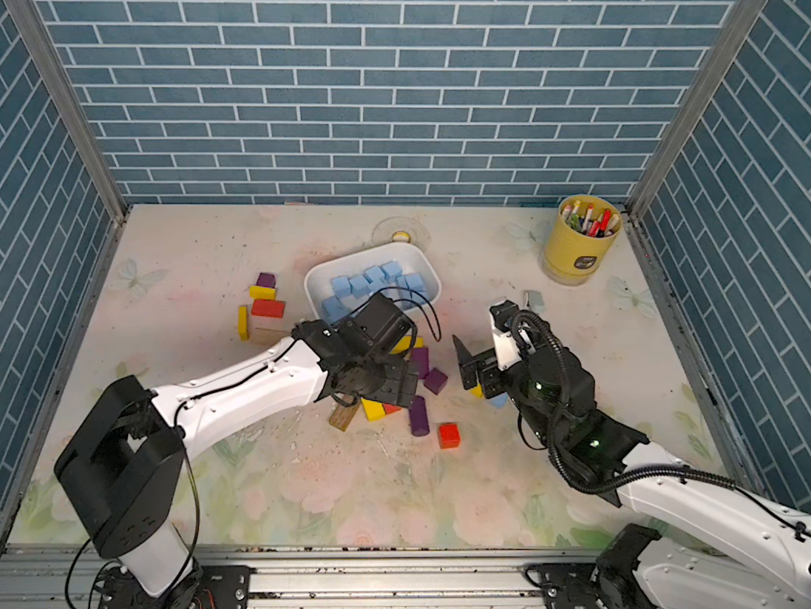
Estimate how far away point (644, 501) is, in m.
0.561
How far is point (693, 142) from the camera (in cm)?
107.5
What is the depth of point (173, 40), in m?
0.957
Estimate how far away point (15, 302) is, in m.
0.900
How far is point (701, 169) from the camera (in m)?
1.049
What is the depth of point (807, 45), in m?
0.810
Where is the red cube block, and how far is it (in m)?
(449, 433), 0.881 m
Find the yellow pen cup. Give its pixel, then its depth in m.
(586, 226), 1.068 m
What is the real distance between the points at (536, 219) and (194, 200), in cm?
78.2
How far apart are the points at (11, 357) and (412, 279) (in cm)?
70.9
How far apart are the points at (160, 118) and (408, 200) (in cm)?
55.8
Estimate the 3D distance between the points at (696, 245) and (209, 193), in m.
1.026
